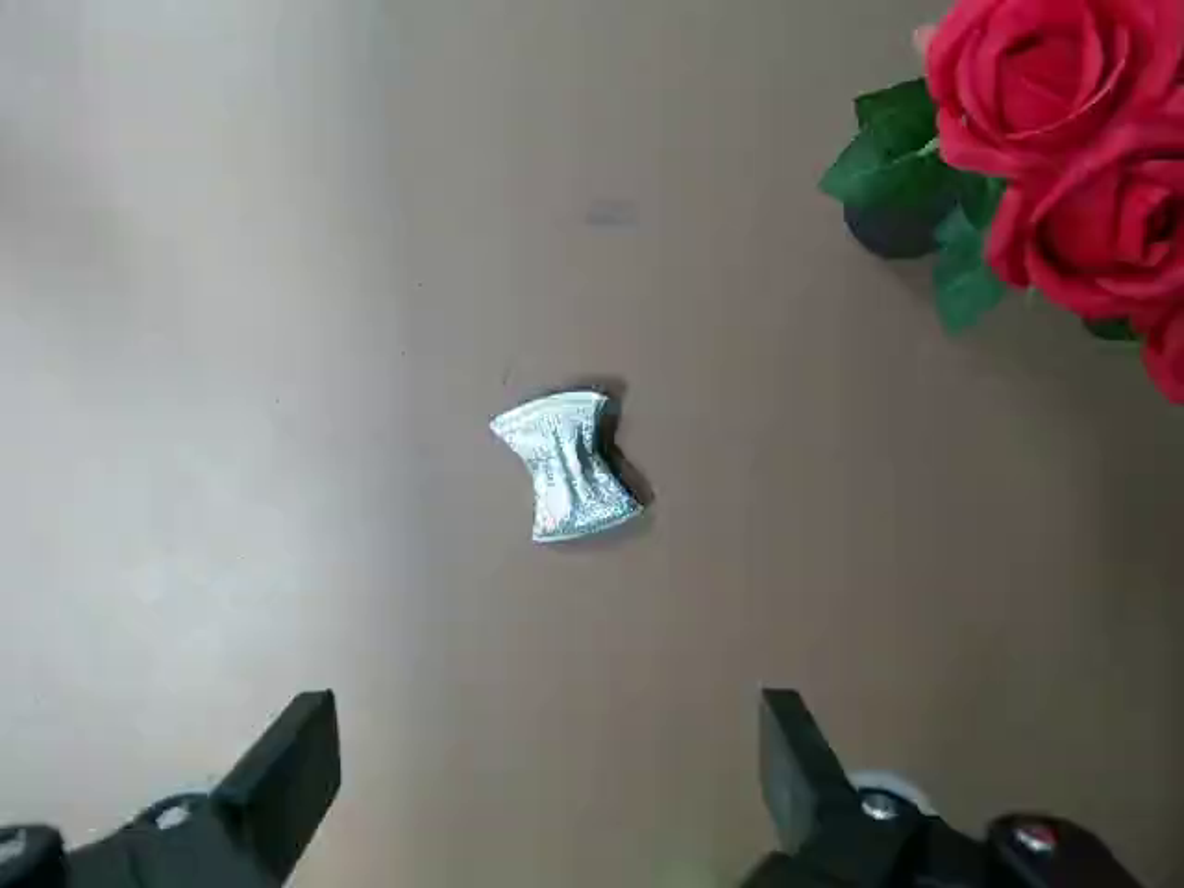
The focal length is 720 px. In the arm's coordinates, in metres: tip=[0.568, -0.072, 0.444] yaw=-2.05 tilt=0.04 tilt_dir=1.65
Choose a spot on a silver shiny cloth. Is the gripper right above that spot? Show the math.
Silver shiny cloth: at (581, 500)
Spot straight below the gripper: (605, 439)
Error right in the image ≈ -0.019 m
Error up in the image ≈ -0.047 m
Image right, in the arm's axes = (cos(yaw), sin(yaw)) = (cos(-2.05), sin(-2.05)) = (-0.461, -0.887)
Image up, in the arm's axes = (-sin(yaw), cos(yaw)) = (0.887, -0.461)
Move = error right × image right + error up × image up = -0.019 × (-0.461, -0.887) + (-0.047) × (0.887, -0.461) = (-0.033, 0.039) m
Goal = tip + move = (0.568, -0.072) + (-0.033, 0.039) = (0.535, -0.033) m
Length of the move = √((-0.033)² + 0.039²) = 0.051 m
Lined up (within 0.02 m)? 0.051 ≥ 0.02, so no
